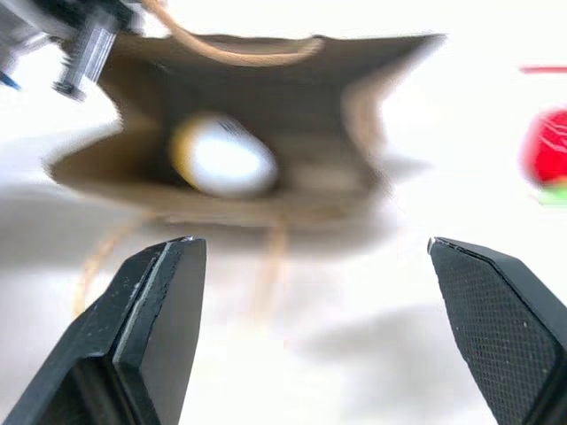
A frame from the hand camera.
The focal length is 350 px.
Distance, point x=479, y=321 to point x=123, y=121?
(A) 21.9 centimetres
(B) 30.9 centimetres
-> A
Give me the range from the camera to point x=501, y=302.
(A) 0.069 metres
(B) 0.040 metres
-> A
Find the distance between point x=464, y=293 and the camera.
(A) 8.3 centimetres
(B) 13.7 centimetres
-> A
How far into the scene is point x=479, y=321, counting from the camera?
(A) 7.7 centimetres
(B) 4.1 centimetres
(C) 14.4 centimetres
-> A
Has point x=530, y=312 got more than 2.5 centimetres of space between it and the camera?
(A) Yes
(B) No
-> A
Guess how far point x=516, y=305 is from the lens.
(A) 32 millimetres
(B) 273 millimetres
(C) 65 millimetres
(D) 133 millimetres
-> C
